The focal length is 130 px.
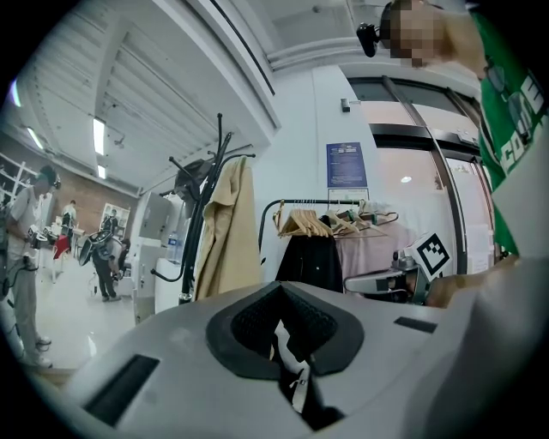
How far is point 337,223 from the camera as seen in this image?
2.155 feet

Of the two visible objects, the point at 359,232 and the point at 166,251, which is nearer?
the point at 359,232

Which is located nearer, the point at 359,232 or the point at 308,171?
the point at 359,232

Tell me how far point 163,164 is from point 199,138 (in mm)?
1511

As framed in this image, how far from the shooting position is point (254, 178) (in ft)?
4.281

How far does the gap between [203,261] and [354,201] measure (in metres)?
0.790

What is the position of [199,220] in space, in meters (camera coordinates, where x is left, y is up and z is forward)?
(0.305, -0.006, 0.468)

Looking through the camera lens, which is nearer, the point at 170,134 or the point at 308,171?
the point at 308,171

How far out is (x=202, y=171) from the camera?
512 mm

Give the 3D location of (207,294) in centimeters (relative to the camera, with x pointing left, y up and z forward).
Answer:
(16.7, -18.1, 26.4)

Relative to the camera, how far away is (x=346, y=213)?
0.614 metres

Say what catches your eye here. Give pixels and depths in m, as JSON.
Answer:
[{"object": "tan coat", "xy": [226, 232], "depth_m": 0.315}]

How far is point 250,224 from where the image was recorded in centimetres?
33.6

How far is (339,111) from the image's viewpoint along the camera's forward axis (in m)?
1.088

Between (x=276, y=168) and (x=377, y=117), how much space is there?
1.466 meters

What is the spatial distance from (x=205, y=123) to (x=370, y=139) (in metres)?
1.887

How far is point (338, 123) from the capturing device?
1.058 m

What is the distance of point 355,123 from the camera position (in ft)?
3.220
